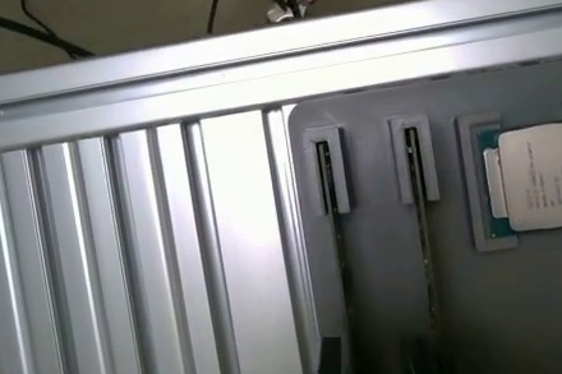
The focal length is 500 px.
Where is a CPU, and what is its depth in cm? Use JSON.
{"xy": [547, 179], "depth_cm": 20.4}
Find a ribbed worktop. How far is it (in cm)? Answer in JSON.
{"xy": [79, 276], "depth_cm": 24.8}
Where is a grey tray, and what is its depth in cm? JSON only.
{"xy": [538, 338], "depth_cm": 21.9}
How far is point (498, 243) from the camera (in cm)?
21.0
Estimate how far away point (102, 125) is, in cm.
24.5
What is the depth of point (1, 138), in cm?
24.9
